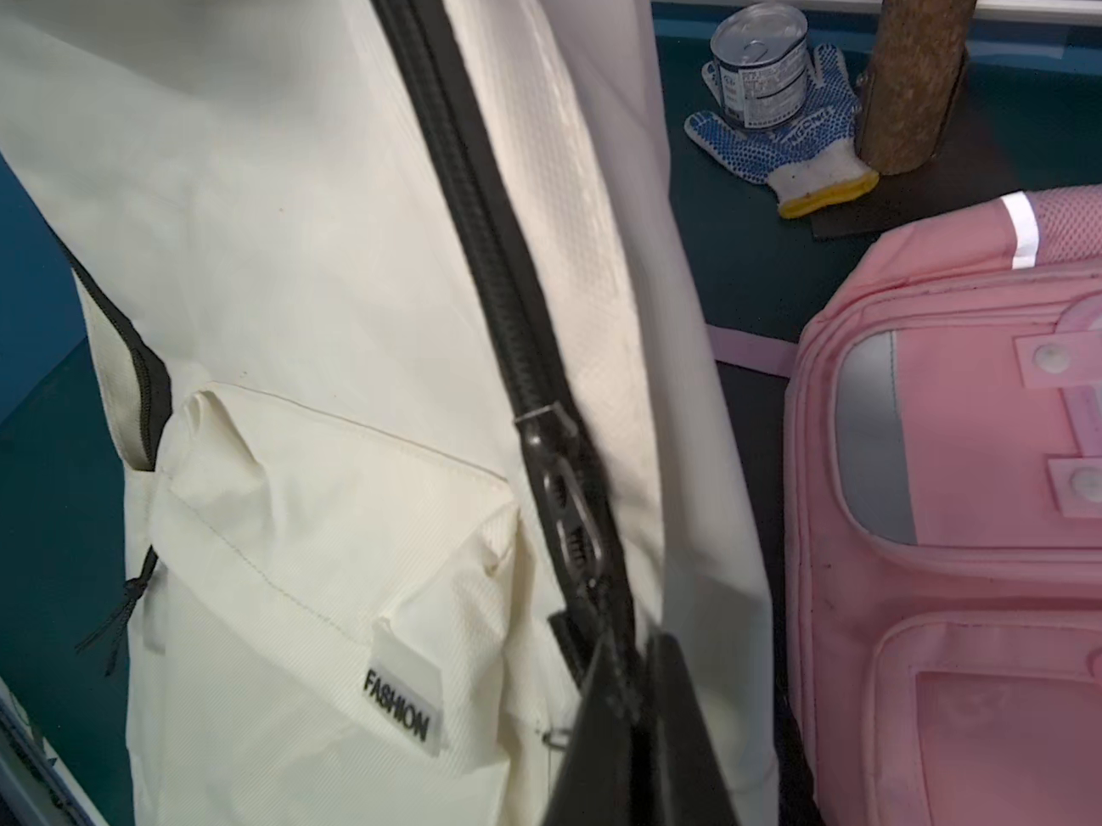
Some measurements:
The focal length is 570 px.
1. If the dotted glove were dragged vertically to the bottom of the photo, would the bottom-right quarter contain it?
Yes.
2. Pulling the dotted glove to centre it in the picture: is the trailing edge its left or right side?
Right.
